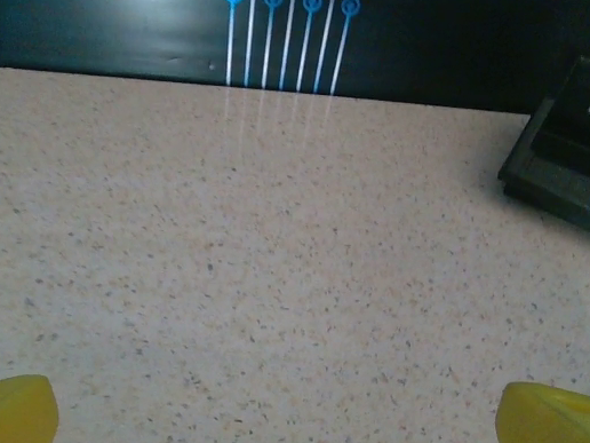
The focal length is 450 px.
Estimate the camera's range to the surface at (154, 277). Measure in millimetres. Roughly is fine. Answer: ~263 mm
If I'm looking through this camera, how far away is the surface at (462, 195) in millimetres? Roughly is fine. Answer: ~376 mm
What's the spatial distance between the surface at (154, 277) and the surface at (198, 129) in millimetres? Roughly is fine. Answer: ~170 mm
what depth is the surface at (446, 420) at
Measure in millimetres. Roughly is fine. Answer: ~225 mm
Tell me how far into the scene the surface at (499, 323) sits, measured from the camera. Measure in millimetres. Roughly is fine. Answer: ~279 mm
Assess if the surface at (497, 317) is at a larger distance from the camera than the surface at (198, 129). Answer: no
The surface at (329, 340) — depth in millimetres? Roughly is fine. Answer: ~250 mm
